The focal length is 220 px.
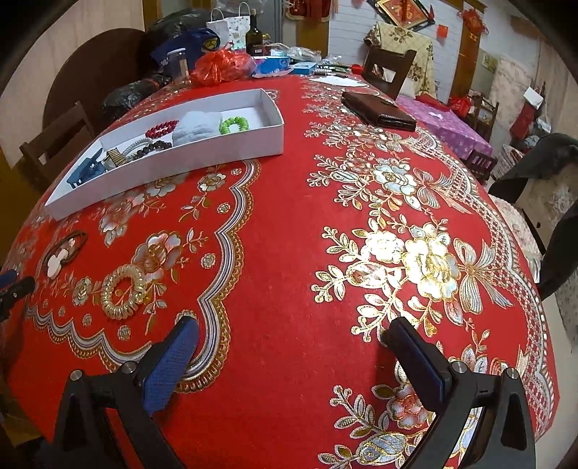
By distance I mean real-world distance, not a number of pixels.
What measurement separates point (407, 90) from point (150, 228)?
3.010 m

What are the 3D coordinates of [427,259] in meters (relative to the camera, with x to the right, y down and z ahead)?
(0.097, 0.002, 0.138)

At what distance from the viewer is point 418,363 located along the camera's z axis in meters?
0.073

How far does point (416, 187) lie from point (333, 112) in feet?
0.707

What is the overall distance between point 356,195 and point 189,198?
14.3 cm

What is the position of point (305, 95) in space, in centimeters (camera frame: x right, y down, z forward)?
(3.0, -33.9, 37.9)

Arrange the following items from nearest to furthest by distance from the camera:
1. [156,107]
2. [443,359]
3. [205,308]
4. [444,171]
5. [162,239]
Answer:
[443,359]
[205,308]
[162,239]
[444,171]
[156,107]

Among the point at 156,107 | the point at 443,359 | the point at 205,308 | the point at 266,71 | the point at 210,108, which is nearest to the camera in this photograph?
the point at 443,359

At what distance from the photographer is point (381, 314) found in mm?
116

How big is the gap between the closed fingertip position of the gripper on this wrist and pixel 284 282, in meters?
0.022

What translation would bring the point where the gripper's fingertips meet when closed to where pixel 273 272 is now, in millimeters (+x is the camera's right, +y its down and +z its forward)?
(-12, -27, 4)

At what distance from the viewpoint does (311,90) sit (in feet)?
1.348

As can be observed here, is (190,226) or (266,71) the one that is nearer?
(190,226)

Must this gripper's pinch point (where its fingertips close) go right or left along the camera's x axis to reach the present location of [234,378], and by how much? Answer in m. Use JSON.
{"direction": "left", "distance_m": 0.030}

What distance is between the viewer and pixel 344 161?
0.208 meters

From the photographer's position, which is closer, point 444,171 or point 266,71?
point 444,171

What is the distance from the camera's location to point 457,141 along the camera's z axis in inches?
51.32

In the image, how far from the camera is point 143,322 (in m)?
0.112

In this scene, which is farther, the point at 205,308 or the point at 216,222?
the point at 216,222

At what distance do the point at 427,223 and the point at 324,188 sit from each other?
0.093 metres

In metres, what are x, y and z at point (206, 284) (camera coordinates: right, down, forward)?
(-0.052, 0.017, 0.128)

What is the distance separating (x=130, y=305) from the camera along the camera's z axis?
11.5cm

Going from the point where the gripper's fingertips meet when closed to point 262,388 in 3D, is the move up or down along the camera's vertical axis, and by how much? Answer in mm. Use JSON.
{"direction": "down", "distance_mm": 28}

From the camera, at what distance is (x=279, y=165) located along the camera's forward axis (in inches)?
7.93

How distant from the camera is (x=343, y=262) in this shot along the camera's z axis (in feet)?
0.450

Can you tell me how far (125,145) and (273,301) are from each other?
0.397 m

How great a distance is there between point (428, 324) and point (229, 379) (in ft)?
0.381
